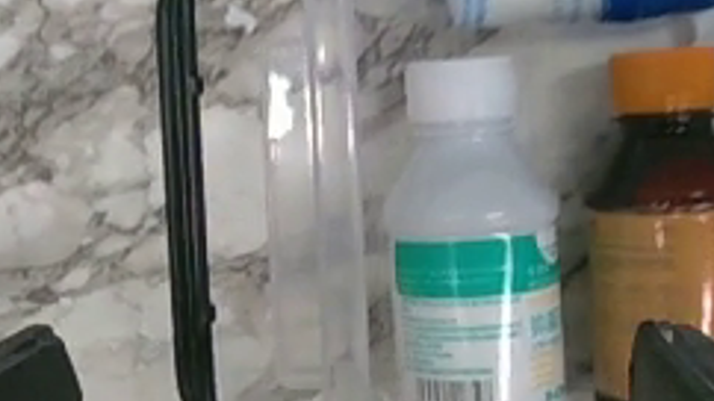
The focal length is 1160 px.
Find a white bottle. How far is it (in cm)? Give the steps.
Position in the image: (470, 219)
Edge pixels: (392, 263), (554, 254)
Size in the image = √((554 − 392)² + (263 − 254)²) = 162 px
True size ≈ 4.0 cm
Depth = focal length × true size / size in the image = 1160 × 4.0 / 162 = 28.6 cm
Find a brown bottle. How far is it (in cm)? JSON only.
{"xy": [674, 204], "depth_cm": 28.5}
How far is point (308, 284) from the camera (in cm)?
32.3
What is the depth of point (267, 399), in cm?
32.5
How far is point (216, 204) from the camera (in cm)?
32.0
